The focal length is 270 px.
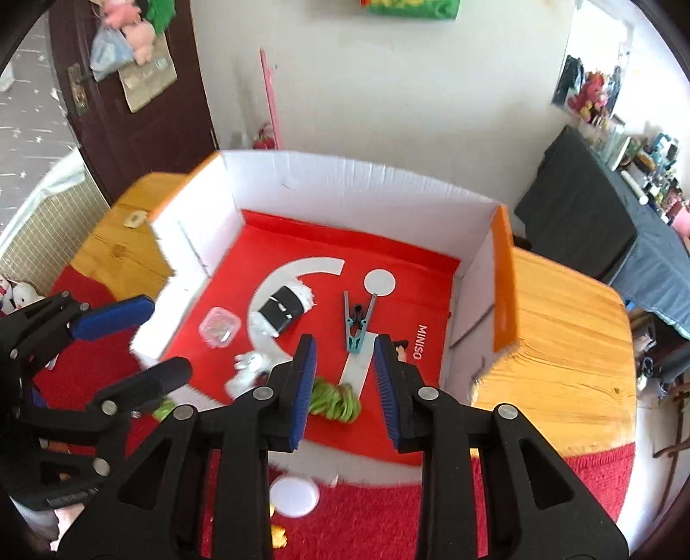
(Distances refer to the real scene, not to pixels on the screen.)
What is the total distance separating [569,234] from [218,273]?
976 millimetres

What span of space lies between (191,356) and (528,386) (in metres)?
0.34

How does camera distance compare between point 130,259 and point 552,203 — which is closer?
point 130,259

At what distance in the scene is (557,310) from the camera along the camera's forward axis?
10.20 inches

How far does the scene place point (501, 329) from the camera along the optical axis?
0.14 m

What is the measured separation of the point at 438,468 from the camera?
0.05m

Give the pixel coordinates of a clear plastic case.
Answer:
(220,328)

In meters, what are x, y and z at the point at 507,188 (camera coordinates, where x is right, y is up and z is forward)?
(0.797, 0.416, 1.061)

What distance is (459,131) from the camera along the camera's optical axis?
0.95 metres

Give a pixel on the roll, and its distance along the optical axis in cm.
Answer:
[285, 308], 23.5 cm

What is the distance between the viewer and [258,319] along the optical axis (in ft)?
0.75

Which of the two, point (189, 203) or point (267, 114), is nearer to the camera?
point (189, 203)

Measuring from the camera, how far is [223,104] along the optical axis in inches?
47.90

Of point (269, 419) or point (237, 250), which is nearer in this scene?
point (269, 419)

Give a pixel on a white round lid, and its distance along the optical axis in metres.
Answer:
[296,496], 0.151 metres

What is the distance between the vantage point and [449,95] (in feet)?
2.75

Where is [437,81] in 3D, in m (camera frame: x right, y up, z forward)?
(0.377, 0.774, 0.810)

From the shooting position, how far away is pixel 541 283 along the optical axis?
0.28m

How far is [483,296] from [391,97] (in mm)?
1085

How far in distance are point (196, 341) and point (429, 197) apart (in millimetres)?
260
